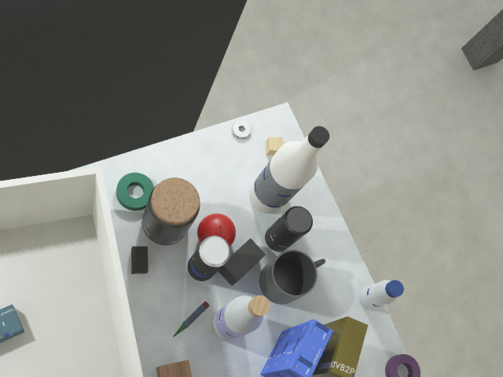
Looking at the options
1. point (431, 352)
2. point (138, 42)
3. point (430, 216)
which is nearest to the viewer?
point (138, 42)

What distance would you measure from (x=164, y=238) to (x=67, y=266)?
0.577 feet

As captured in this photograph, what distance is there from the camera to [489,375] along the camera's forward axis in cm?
227.6

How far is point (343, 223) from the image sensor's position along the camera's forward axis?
1273 millimetres

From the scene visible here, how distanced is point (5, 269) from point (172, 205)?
313 mm

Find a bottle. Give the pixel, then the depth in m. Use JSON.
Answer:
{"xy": [288, 172], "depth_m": 1.057}

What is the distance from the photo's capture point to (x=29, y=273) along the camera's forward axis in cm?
108.8

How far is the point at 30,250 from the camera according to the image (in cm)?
110.1

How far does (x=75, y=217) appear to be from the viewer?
1.14 metres

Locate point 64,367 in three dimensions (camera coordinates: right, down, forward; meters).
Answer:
(-0.312, 0.299, 1.054)

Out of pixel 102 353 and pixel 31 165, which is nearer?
pixel 102 353

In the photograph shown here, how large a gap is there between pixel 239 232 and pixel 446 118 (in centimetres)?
165.7

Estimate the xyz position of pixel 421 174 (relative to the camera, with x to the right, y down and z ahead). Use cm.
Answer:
(66.8, -5.4, 248.0)

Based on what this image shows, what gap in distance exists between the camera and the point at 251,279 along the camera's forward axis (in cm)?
118.7

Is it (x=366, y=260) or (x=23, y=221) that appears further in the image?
(x=366, y=260)

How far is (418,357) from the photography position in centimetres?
222.9

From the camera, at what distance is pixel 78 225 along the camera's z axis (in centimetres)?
113.5

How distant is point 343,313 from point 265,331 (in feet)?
0.52

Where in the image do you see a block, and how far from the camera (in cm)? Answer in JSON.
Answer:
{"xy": [139, 260], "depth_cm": 112.4}
